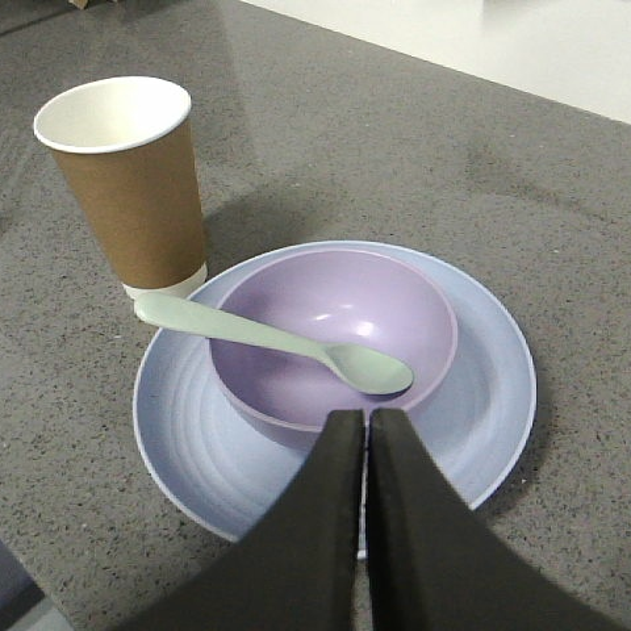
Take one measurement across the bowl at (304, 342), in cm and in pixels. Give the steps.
Real span ≈ 13.3 cm
Endpoints: (212, 363), (452, 310)
Span in pixels = √((452 − 212)² + (363 − 310)²) = 246 px
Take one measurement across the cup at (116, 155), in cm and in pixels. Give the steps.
Real span ≈ 14.5 cm
Endpoints: (108, 79), (131, 296)
Span in pixels = √((131 − 108)² + (296 − 79)²) = 218 px
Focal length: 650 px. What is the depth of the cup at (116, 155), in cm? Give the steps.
Distance from the camera = focal length × real span ÷ span in pixels = 650 × 14.5 ÷ 218 = 43.2 cm
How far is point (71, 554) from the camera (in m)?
0.333
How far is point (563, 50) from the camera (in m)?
0.633
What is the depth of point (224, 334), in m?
0.355
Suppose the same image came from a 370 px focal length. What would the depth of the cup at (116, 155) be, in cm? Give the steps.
Distance from the camera = focal length × real span ÷ span in pixels = 370 × 14.5 ÷ 218 = 24.6 cm
